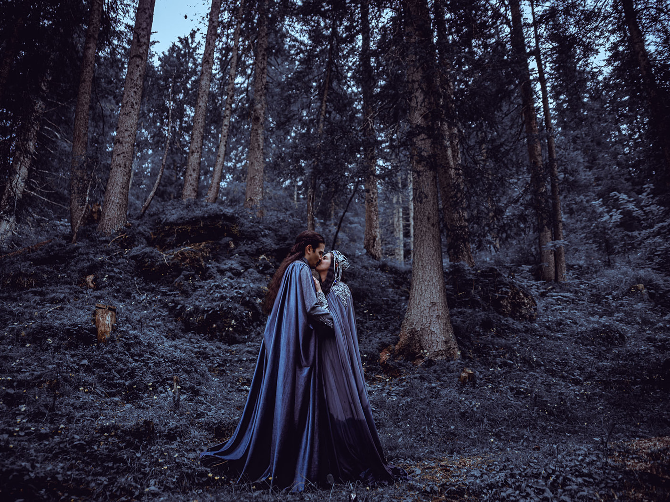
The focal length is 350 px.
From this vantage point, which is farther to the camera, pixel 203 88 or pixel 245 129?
pixel 245 129

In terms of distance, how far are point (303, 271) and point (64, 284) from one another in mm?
6619

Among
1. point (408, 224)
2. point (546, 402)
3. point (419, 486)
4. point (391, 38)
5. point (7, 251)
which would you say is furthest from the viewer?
point (408, 224)

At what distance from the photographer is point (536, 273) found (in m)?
13.1

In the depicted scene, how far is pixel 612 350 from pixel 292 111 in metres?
12.4

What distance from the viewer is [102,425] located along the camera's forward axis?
386 centimetres

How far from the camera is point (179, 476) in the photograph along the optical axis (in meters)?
3.26

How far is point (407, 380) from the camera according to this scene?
6.60m

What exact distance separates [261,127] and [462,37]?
7.71m

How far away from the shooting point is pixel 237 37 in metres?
14.0

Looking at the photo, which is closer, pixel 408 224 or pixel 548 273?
pixel 548 273

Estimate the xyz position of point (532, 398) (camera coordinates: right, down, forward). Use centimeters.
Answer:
(332, 249, 591)

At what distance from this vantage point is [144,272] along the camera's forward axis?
29.0ft

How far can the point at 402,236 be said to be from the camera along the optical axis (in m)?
27.5

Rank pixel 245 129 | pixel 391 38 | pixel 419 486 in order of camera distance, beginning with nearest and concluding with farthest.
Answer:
pixel 419 486 → pixel 391 38 → pixel 245 129

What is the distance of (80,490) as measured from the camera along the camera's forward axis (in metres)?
2.86

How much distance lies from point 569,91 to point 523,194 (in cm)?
317

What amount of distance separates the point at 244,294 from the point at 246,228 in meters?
3.17

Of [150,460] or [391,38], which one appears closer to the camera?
[150,460]

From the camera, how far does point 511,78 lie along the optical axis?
31.9ft

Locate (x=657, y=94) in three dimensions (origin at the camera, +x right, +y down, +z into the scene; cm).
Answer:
(603, -293, 657)

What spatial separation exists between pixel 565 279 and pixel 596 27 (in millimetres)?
8175

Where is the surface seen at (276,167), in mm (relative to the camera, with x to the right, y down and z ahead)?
(-2019, -2874, 11934)
